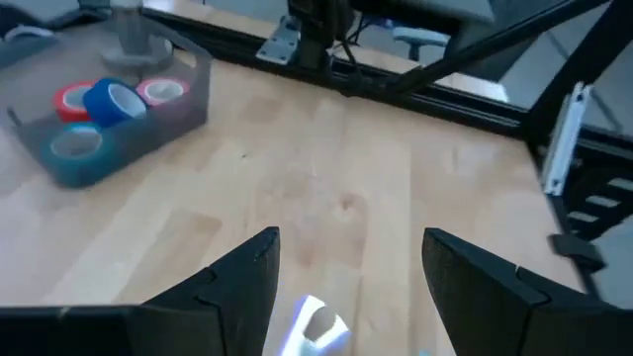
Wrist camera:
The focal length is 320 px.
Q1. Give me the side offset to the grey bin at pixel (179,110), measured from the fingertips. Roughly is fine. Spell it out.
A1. left by seventeen centimetres

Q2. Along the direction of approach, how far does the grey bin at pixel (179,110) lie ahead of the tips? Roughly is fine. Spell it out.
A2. twenty-six centimetres

